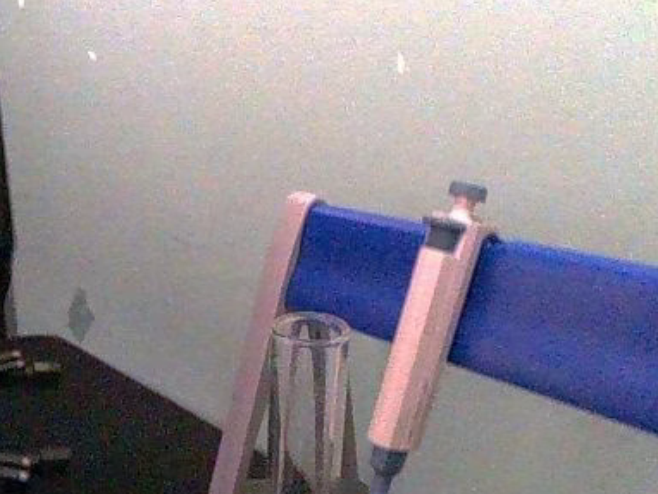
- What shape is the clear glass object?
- A tall, narrow cylinder
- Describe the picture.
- A grainy photo shows a pale pipette hanging on a blue bar beside an upright clear glass tube, with a plain greyish wall behind and a dark surface at the lower left.
- What's the depth of the surface at [271, 212] in this frame?
- Somewhere near 0.61 meters.
- Which is nearer in depth, the surface at [402, 236] or the surface at [291, 479]?
- The surface at [291, 479], by the look of it.
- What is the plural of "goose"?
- Geese
- how far away is the tube at [307, 443] from the camera in this shot
- Depth: 0.13 meters.
- Range to the surface at [104, 434]?
- It's about 0.65 meters away.
